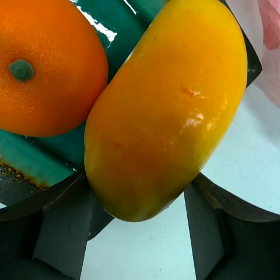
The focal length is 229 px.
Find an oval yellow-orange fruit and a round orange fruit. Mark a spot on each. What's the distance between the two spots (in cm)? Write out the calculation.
Oval yellow-orange fruit: pixel (169, 111), depth ≈ 9.3 cm
Round orange fruit: pixel (30, 64), depth ≈ 9.6 cm
Offset across the image ≈ 6.3 cm
Depth offset = 9.6 − 9.3 = 0.3 cm
Distance = √(offset across the image² + depth offset²) = √(6.3² + 0.3²) = 6.3 cm
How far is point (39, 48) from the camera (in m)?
0.097
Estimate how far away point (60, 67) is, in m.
0.102
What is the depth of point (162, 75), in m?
0.093
